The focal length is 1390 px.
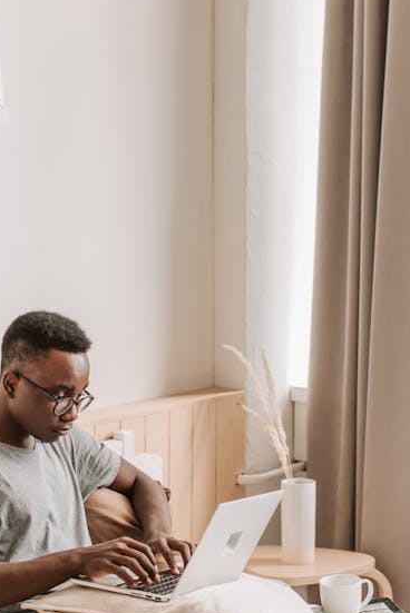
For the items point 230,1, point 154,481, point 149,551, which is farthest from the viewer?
point 230,1

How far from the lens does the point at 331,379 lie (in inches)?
139

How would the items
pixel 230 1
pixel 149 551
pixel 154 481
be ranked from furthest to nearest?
pixel 230 1
pixel 154 481
pixel 149 551

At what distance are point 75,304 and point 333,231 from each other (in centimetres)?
72

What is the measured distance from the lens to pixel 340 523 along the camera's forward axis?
3.50 m

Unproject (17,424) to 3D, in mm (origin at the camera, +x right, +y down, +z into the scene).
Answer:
(-358, 225, 2635)

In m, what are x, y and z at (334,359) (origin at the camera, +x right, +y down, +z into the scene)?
(0.33, 0.14, 3.53)

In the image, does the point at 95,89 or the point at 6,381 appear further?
the point at 95,89

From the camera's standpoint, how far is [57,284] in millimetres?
3159

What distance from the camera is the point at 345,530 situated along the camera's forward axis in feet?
11.5

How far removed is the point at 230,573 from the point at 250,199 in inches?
49.7

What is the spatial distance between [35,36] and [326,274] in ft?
3.16

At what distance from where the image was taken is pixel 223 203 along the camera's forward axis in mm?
3616

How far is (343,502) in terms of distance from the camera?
11.5 feet

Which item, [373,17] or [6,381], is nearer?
[6,381]

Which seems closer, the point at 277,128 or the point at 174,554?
the point at 174,554

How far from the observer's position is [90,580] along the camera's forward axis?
2499 millimetres

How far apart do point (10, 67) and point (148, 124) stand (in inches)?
19.7

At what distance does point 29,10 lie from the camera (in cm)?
305

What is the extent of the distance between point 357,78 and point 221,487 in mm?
1082

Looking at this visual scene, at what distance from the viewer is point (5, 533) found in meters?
2.56

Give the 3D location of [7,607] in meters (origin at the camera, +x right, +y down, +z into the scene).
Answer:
(-0.37, 0.56, 2.55)

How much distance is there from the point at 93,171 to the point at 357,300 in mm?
733
